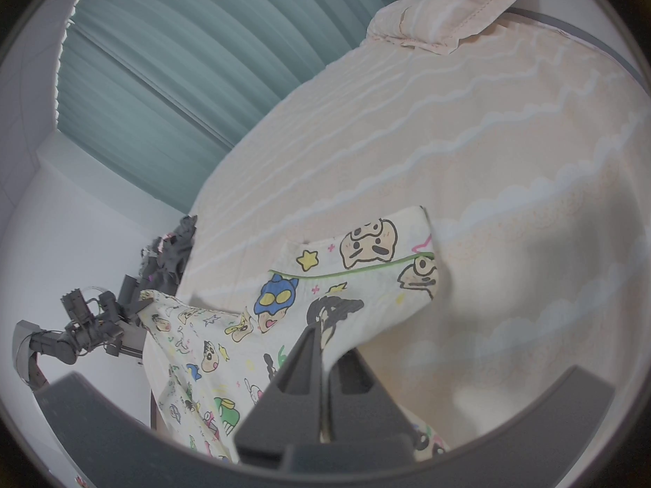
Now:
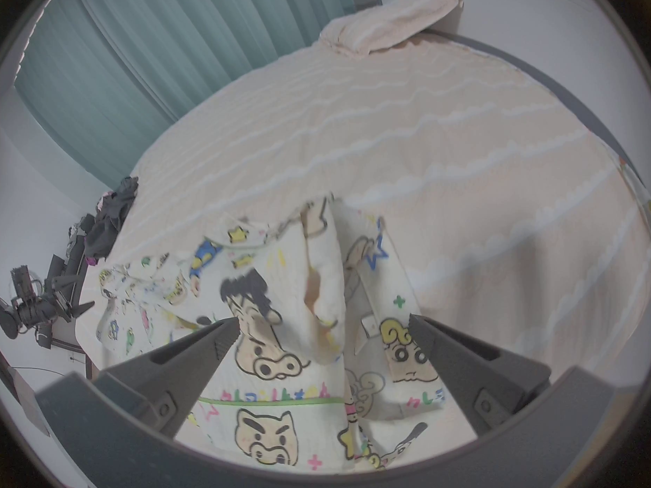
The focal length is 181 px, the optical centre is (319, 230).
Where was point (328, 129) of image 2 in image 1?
[483, 242]
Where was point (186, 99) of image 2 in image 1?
[238, 126]
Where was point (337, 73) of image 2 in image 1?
[430, 78]
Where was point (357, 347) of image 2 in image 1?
moved
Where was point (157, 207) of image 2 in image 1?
[208, 286]
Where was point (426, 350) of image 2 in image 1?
on the gripper
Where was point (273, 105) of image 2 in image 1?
[341, 142]
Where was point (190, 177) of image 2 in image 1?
[239, 258]
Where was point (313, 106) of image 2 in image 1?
[423, 156]
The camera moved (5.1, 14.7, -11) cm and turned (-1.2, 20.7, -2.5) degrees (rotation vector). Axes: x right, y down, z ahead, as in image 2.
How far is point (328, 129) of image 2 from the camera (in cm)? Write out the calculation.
In image 1: (483, 242)
Lens distortion: too large to triangulate
Depth by eye ≈ 22.7 cm
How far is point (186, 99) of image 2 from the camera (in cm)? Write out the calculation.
In image 1: (238, 126)
Lens distortion: too large to triangulate
Depth by eye ≈ 105.5 cm
